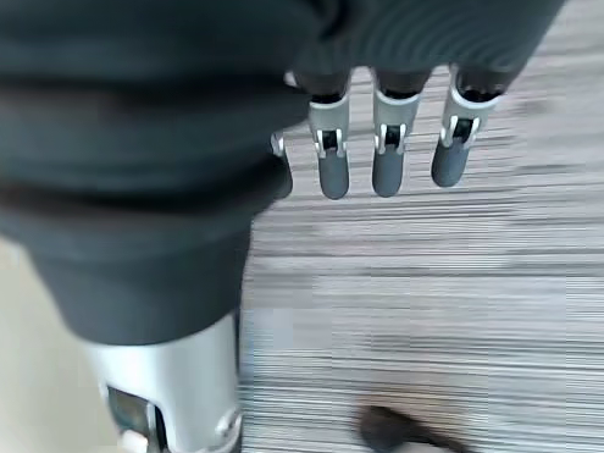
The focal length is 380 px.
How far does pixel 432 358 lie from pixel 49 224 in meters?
0.59

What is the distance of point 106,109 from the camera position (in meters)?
0.05

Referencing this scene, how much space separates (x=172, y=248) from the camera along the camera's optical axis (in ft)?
0.27

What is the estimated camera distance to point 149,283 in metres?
0.09

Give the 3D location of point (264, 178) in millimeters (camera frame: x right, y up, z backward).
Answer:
(-6, 8, -67)

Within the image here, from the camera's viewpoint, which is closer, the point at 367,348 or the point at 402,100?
the point at 402,100

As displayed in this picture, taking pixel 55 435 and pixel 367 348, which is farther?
pixel 367 348

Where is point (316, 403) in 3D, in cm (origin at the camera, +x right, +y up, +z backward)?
(2.3, -27.7, -57.7)

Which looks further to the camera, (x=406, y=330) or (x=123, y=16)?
(x=406, y=330)

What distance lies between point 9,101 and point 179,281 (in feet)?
0.15

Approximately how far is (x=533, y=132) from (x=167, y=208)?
0.74m

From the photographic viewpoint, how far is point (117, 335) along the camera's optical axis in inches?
4.06

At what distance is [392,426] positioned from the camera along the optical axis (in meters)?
0.55

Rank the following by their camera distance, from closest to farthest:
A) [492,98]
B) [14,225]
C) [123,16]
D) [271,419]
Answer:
[123,16]
[14,225]
[492,98]
[271,419]

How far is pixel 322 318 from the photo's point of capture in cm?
61.6

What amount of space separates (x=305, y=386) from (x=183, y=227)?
0.57 m

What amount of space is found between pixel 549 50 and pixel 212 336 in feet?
2.76

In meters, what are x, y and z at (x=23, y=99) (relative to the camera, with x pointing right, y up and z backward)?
(-0.046, 0.021, -0.068)

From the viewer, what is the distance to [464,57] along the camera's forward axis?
0.215ft

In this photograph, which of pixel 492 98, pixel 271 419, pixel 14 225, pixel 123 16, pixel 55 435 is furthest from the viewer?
pixel 271 419

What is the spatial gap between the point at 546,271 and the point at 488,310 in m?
0.11

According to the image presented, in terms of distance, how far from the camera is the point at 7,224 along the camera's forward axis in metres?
0.08

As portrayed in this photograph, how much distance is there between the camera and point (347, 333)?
603 mm
